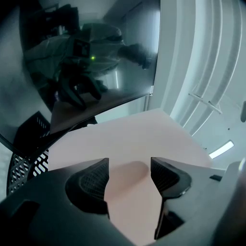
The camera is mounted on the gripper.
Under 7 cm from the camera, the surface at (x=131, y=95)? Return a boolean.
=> False
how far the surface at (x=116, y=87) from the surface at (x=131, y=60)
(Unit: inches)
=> 2.2 in.
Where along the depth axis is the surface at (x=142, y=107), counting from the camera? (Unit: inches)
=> 37.3 in.
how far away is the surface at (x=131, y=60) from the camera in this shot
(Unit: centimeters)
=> 10.1 cm.
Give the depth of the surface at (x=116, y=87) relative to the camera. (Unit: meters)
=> 0.123 m.
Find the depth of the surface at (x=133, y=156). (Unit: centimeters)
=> 10.0 cm.
